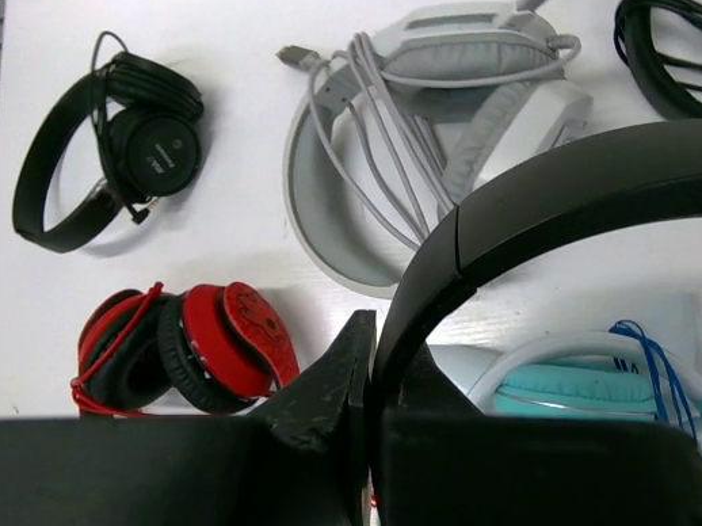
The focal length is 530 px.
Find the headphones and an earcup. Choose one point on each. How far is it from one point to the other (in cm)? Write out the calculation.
Headphones: pixel (212, 340), depth ≈ 32.5 cm
Earcup: pixel (184, 370), depth ≈ 32.4 cm
Offset in the image plane ≈ 2.4 cm
Depth offset = 32.5 - 32.4 = 0.1 cm
Total distance = √(offset in the image plane² + depth offset²) = √(2.4² + 0.1²) = 2.4 cm
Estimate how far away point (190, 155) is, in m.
0.43
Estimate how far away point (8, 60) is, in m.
0.51
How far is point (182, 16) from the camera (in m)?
0.47
